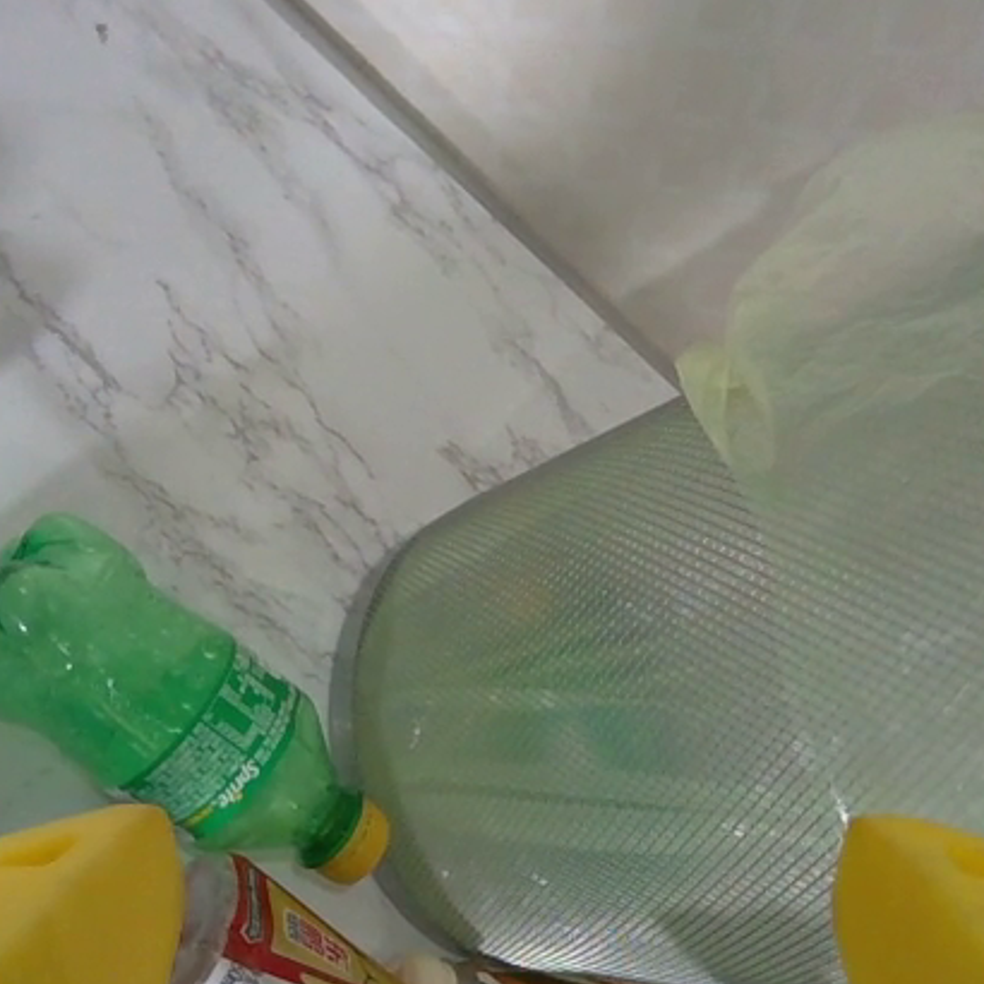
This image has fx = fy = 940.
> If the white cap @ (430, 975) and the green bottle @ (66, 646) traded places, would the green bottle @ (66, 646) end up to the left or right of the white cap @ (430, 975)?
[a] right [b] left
[a]
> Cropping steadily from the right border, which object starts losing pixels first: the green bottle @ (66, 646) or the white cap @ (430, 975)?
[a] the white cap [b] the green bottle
[a]
